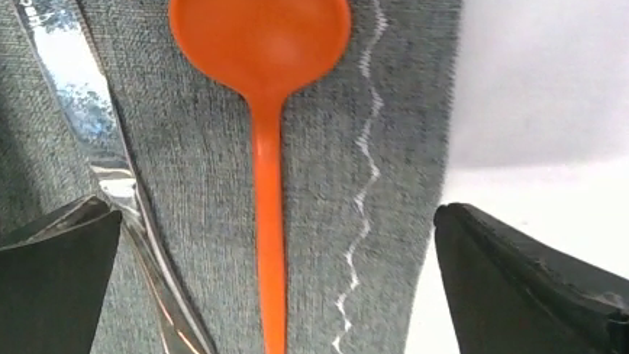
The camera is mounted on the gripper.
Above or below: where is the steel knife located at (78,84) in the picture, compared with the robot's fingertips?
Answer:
Above
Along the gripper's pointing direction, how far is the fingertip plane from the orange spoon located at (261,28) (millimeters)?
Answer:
22 mm
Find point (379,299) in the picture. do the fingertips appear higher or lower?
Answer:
Higher
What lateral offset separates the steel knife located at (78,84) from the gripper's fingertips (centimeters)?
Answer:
Left: 5.2 cm
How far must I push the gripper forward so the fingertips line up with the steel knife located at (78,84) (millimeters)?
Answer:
26 mm
